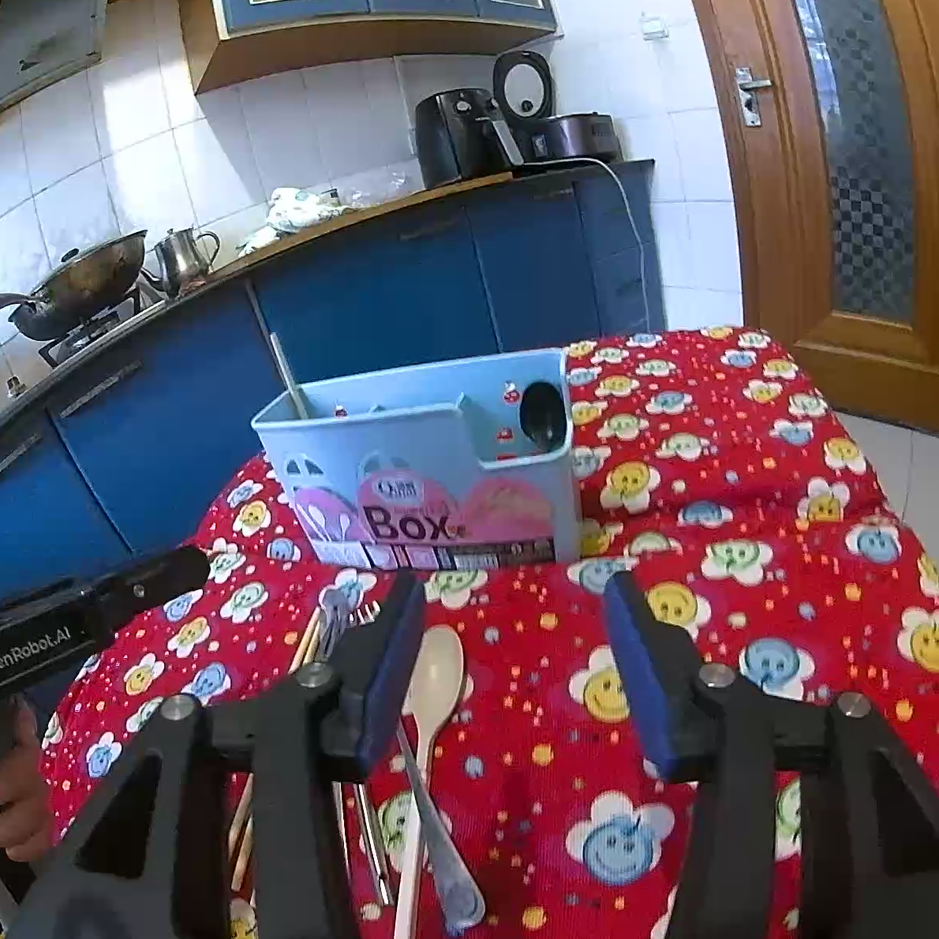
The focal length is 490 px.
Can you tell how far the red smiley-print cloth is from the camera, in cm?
Looks like 29.7 cm.
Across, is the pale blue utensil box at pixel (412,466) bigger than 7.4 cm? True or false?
true
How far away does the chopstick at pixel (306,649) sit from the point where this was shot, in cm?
I'd say 25.2 cm.
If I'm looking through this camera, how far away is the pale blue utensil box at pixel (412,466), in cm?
The depth is 25.3 cm.
